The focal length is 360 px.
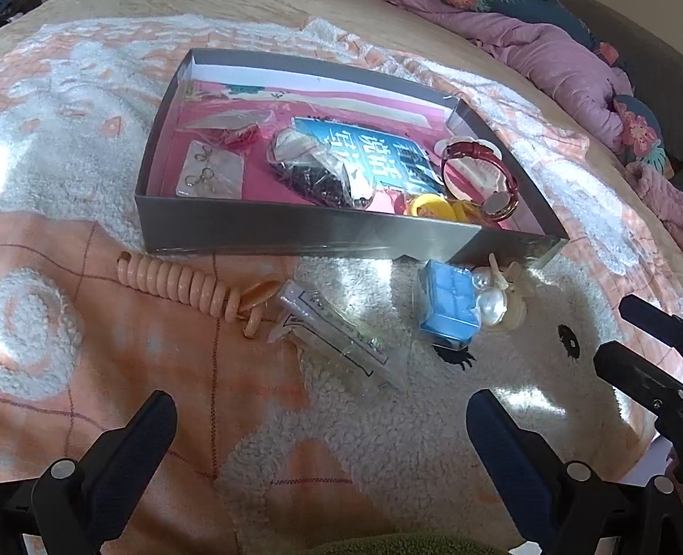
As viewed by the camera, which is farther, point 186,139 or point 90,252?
point 186,139

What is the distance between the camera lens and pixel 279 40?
0.438 m

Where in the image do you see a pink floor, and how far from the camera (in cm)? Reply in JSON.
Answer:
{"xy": [264, 181], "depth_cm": 22.4}

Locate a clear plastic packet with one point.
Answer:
(338, 337)

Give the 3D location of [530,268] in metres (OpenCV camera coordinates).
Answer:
(0.155, -0.009, 0.265)

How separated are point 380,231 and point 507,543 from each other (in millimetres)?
183

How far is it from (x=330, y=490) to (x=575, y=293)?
0.258 meters

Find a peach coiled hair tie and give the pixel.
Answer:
(192, 285)

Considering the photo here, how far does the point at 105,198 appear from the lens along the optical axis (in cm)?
18.3

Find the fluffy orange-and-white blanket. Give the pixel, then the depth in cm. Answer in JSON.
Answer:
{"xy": [29, 253], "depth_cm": 13.3}

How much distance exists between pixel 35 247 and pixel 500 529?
0.930 ft

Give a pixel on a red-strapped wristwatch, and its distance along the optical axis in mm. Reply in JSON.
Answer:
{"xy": [480, 175], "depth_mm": 294}

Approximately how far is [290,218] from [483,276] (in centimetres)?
12.4

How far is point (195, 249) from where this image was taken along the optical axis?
176 millimetres

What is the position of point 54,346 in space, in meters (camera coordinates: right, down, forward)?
(-0.120, 0.027, 0.112)

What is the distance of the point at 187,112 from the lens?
9.88 inches

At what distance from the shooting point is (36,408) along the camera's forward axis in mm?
102

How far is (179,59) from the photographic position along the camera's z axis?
32.4cm

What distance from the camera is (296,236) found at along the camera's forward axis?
18.5cm

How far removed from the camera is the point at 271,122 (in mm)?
270

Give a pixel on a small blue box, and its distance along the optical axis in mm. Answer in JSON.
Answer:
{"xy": [448, 300], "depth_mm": 183}

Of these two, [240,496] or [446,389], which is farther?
[446,389]

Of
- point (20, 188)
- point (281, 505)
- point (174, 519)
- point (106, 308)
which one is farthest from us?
point (20, 188)
